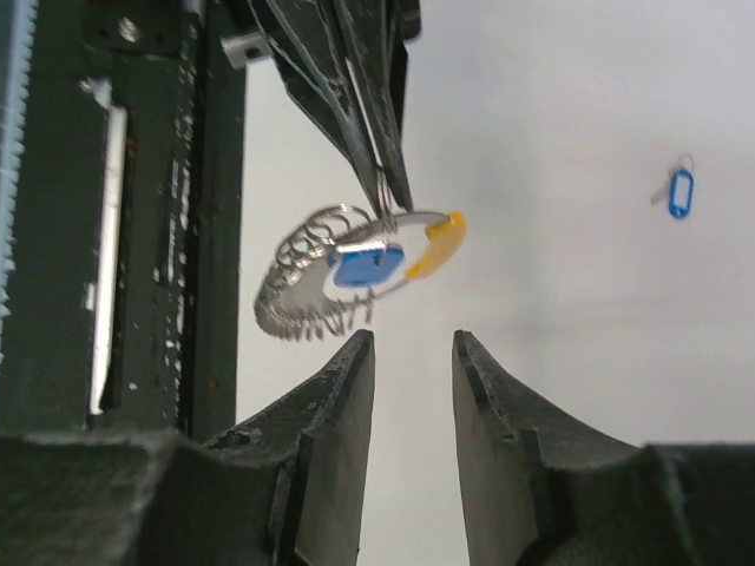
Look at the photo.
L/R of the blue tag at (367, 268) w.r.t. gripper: left
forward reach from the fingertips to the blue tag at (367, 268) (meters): 0.04
